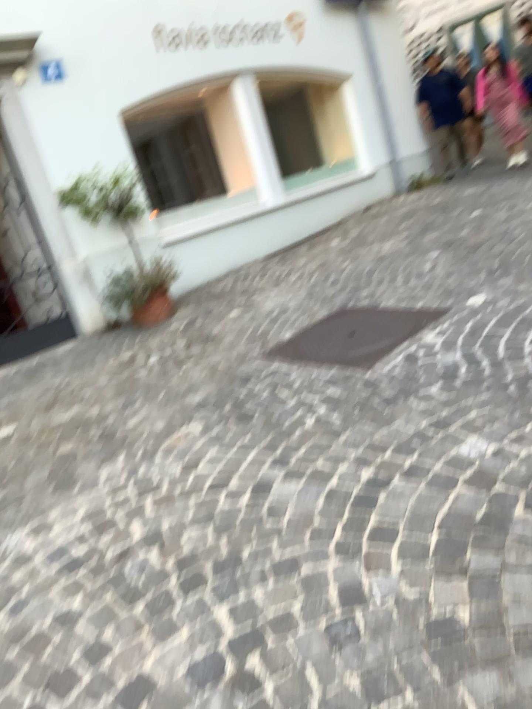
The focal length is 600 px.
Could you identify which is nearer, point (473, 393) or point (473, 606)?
point (473, 606)

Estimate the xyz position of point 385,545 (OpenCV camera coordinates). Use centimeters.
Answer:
(36, 60, 180)

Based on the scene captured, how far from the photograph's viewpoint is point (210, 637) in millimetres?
1637

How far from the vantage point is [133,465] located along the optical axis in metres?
2.72

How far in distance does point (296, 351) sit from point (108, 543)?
1735mm

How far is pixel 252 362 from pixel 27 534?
5.43ft

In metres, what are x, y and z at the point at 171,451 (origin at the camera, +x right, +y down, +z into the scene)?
(-0.43, 0.48, 2.77)

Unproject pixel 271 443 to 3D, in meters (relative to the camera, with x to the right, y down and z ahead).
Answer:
(0.03, 0.42, 2.60)

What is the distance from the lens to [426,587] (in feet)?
5.26

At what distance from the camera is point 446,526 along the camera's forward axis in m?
1.81

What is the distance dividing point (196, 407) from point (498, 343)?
1.56m

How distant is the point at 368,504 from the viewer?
201 centimetres

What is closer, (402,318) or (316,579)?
(316,579)

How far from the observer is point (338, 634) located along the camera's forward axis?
5.03 ft

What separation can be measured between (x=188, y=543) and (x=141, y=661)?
0.48 m

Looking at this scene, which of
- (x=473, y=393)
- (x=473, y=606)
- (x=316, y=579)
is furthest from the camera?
(x=473, y=393)

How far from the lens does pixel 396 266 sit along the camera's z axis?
476cm

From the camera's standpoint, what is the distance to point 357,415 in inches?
103

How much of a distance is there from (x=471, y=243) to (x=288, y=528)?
11.3 ft

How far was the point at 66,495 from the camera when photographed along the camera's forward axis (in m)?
2.60

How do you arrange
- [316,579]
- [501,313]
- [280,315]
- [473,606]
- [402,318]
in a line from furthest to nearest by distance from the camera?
[280,315]
[402,318]
[501,313]
[316,579]
[473,606]

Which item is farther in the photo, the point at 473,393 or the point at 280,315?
the point at 280,315

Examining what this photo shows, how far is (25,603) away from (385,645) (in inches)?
47.2
